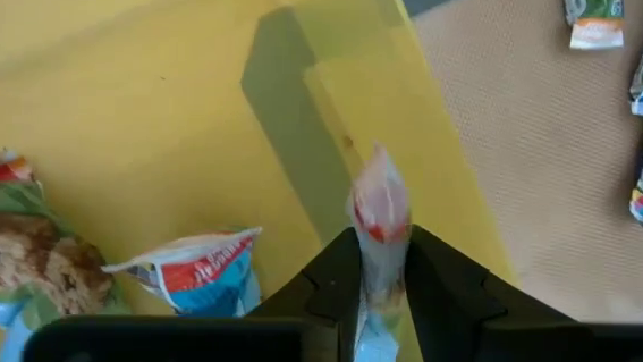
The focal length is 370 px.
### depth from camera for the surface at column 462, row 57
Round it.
0.18 metres

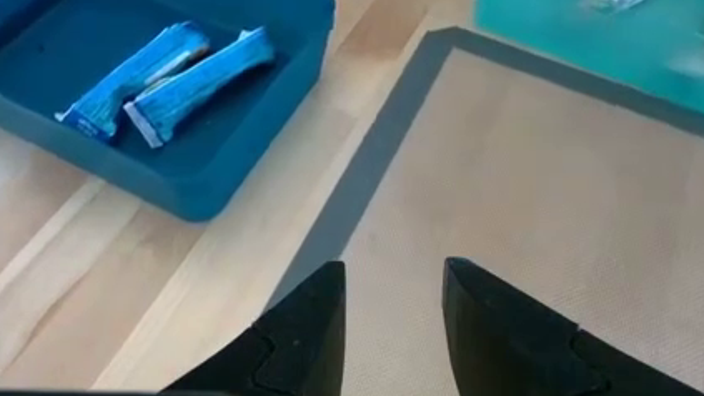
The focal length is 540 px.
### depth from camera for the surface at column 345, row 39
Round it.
0.46 metres

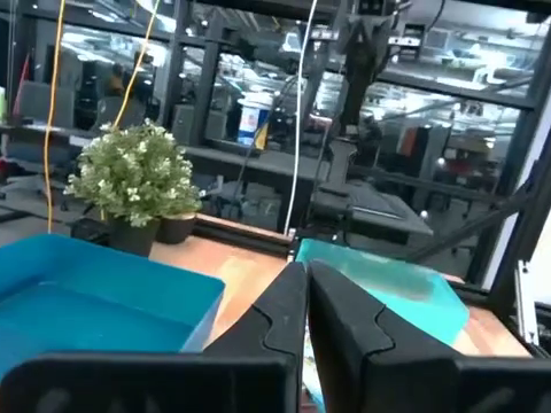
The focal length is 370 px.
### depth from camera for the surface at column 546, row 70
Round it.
2.81 metres

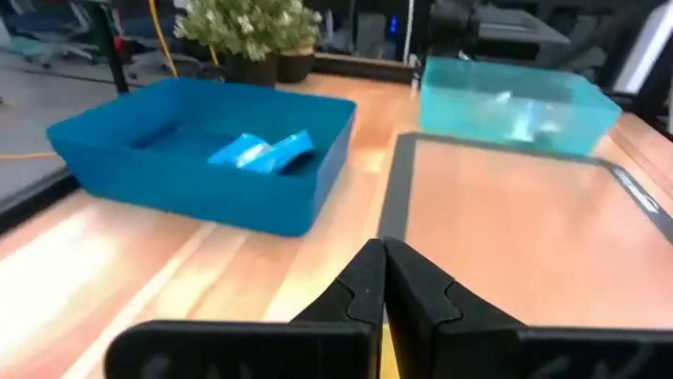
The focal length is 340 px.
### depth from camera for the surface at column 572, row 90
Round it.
0.57 metres

